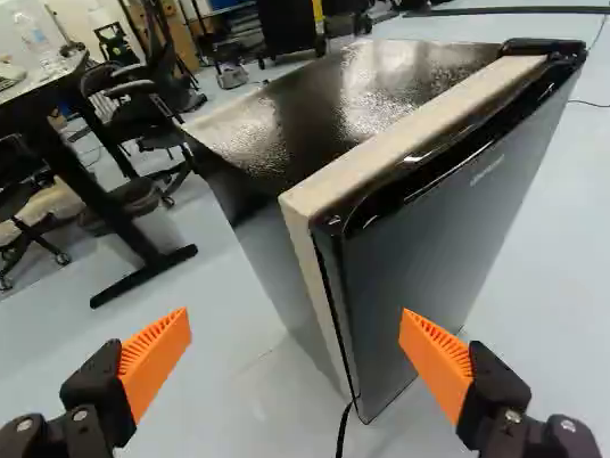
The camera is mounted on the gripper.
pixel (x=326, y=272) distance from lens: 29.3 cm
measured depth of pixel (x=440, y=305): 54.8 cm
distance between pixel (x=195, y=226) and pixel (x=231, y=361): 90.2 cm
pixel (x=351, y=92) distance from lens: 43.7 cm
